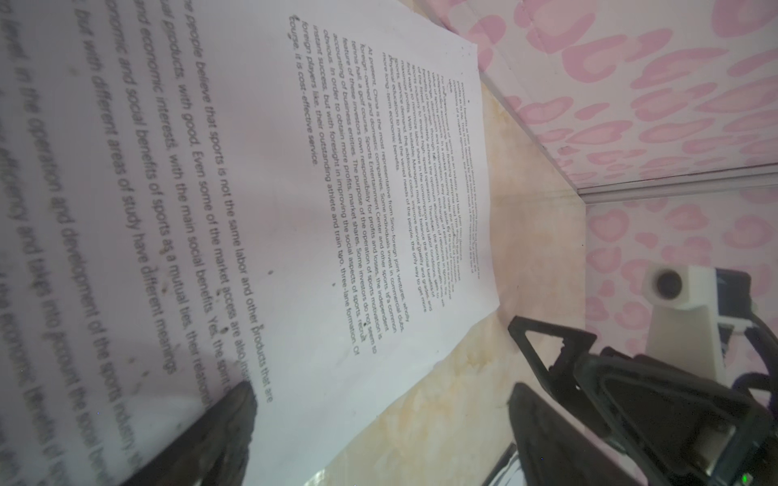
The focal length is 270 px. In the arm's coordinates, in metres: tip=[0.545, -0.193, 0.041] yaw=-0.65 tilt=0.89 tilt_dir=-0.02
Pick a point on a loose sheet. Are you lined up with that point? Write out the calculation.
Loose sheet: pixel (379, 210)
Going straight down, the gripper lands at: (308, 361)
Error right in the picture ≈ 0.046 m
Error up in the picture ≈ 0.069 m
Picture right, in the arm's axes = (cos(yaw), sin(yaw)) = (cos(-0.65), sin(-0.65)) = (0.796, -0.605)
Picture up, in the arm's axes = (-sin(yaw), cos(yaw)) = (0.605, 0.796)
Move = error right × picture right + error up × picture up = 0.046 × (0.796, -0.605) + 0.069 × (0.605, 0.796) = (0.078, 0.027) m
New position = tip + move = (0.545, -0.193) + (0.078, 0.027) = (0.623, -0.166) m
Distance to move = √(0.078² + 0.027²) = 0.083 m
Lined up (within 0.02 m)? 0.083 ≥ 0.02, so no
